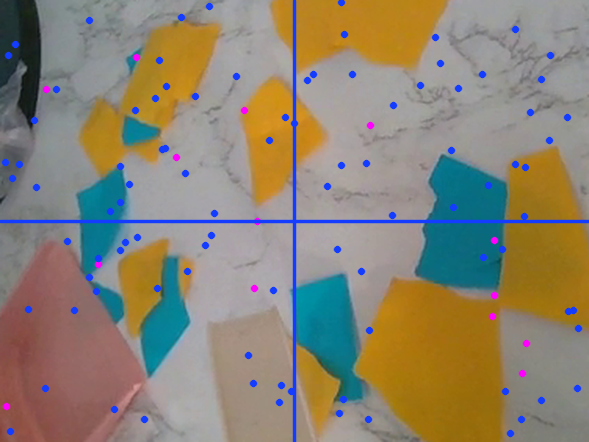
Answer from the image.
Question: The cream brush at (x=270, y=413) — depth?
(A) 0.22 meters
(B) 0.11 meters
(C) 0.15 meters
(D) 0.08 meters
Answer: C

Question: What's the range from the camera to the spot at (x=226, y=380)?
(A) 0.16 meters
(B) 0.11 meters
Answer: A

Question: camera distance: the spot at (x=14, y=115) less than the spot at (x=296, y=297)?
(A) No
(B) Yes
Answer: A

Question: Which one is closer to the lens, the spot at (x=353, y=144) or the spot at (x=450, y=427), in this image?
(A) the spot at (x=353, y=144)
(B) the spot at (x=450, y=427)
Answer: B

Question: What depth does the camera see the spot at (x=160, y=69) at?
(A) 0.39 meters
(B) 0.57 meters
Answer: A

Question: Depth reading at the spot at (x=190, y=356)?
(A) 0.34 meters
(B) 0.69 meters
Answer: A

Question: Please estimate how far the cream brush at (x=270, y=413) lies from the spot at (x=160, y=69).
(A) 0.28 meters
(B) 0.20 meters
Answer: A

